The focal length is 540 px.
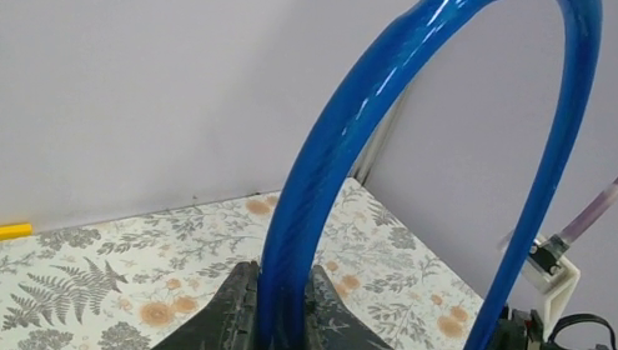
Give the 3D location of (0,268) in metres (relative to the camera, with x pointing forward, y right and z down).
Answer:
(0.632, -0.378, 0.114)

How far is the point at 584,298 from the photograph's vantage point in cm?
78.5

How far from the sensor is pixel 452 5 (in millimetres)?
101

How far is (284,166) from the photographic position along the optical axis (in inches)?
37.43

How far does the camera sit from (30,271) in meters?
0.64

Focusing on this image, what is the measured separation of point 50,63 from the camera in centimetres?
59.5

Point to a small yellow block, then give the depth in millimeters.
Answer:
(9,230), 678 millimeters

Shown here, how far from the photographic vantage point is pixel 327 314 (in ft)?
0.33

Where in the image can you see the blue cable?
[418,53]

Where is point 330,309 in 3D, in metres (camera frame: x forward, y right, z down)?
(0.105, 0.004, 0.027)

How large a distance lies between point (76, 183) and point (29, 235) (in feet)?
0.30

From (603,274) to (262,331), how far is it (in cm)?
78.5

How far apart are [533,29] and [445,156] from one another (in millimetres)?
246

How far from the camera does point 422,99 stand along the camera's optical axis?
3.172 feet

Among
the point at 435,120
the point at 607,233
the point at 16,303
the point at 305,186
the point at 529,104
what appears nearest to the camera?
the point at 305,186

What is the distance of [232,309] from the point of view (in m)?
0.10

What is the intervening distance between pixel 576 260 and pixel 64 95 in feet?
2.40

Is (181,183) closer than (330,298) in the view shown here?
No

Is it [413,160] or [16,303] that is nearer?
[16,303]
